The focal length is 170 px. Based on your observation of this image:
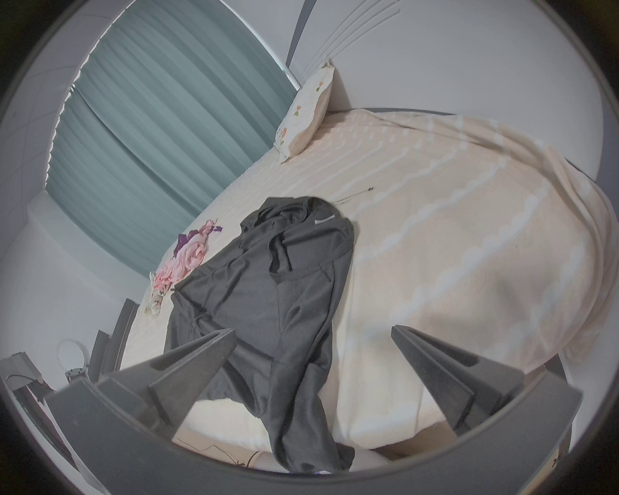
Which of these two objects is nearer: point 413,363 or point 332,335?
point 413,363

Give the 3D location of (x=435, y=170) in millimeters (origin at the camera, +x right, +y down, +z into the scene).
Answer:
(191, -117, 202)

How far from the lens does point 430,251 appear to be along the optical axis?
0.485ft

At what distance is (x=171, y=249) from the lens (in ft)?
4.318

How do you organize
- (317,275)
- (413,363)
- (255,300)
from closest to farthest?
(413,363)
(317,275)
(255,300)

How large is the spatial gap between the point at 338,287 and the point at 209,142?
1736mm

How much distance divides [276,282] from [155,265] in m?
2.756

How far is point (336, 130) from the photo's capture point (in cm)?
54.0

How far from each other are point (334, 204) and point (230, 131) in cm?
154.6

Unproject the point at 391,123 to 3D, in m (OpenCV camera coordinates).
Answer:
(0.214, -0.321, 0.343)

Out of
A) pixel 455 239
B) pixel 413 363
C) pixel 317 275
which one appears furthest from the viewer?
pixel 317 275

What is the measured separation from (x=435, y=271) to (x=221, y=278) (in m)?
0.387

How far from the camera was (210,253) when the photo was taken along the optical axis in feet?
1.709

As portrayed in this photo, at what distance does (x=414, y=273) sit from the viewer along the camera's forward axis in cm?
14.7

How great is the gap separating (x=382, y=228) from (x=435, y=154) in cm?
18.1

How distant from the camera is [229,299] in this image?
11.56 inches

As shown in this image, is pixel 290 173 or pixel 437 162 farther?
pixel 290 173

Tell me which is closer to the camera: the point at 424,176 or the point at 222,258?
the point at 424,176

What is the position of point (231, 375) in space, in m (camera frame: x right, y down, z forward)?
(-0.108, 0.177, 0.184)

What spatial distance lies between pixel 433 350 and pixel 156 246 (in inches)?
104.44

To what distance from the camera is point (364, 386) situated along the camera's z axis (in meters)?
0.114

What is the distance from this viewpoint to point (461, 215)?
0.473 ft

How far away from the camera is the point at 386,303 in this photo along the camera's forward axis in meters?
0.146
